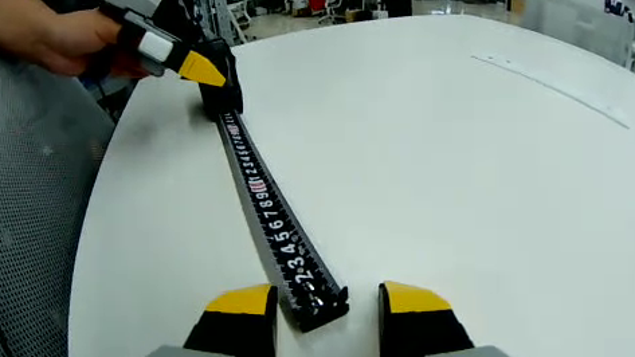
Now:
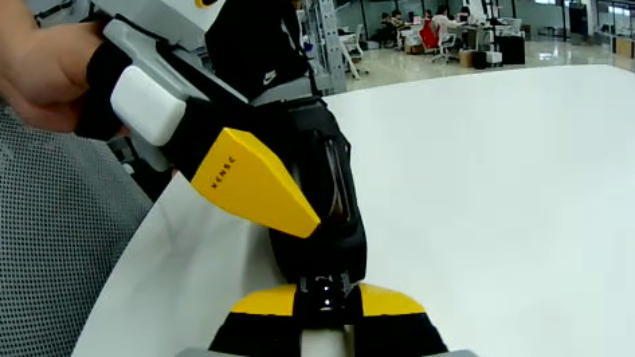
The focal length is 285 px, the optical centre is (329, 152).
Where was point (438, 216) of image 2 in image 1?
[279, 90]
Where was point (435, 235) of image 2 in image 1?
[277, 96]
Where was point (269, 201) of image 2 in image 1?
[202, 67]
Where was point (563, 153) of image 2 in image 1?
[368, 61]
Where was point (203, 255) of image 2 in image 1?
[160, 128]
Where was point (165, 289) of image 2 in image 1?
[143, 145]
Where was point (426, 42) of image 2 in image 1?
[313, 4]
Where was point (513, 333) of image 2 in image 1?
[309, 117]
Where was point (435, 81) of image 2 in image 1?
[299, 33]
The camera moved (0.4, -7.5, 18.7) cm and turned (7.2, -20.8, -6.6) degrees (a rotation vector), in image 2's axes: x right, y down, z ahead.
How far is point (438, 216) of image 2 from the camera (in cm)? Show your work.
Match in image 1: (279, 90)
Lens distortion: too large to triangulate
Estimated depth ≈ 17.1 cm
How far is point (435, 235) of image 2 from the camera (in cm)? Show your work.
Match in image 1: (277, 96)
Lens distortion: too large to triangulate
Estimated depth ≈ 15.7 cm
